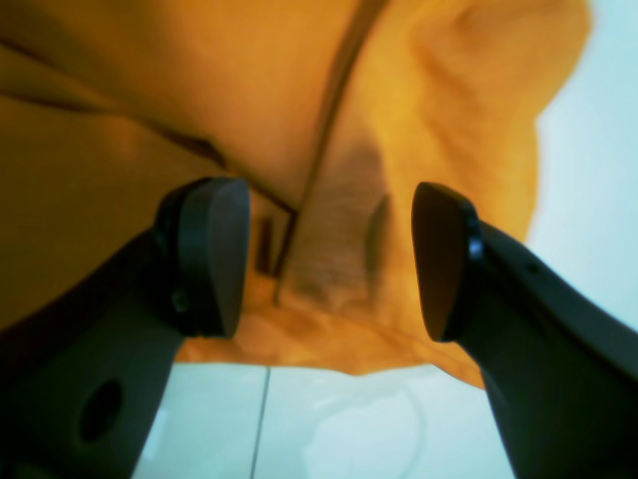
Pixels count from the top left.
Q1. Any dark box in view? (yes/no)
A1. no

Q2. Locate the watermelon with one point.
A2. not in view

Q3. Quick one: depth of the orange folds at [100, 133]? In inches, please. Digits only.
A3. 5.1

